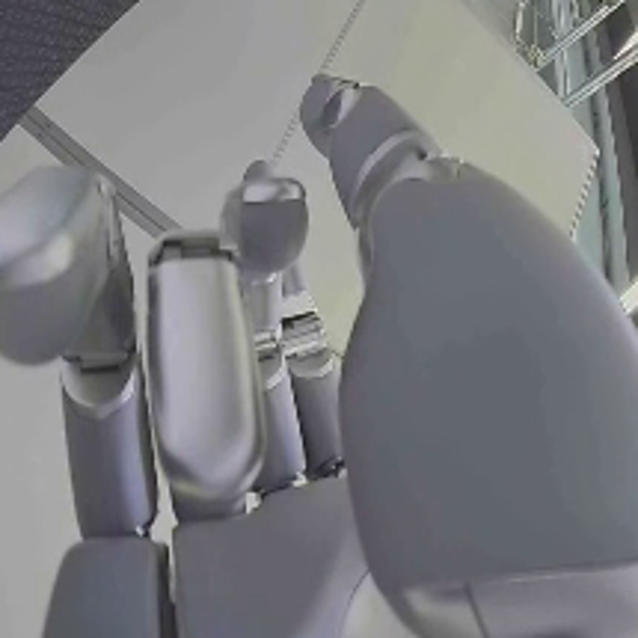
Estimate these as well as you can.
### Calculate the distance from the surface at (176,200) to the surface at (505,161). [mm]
961 millimeters.

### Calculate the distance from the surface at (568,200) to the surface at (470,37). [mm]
574 millimeters.

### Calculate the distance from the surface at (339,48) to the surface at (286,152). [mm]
271 millimeters.

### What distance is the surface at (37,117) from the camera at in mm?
829 millimeters.

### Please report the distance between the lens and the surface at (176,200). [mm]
967 millimeters.

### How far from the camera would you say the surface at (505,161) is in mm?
1086 millimeters.

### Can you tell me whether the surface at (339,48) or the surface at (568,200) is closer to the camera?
The surface at (339,48).

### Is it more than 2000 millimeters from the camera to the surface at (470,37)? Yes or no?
No.

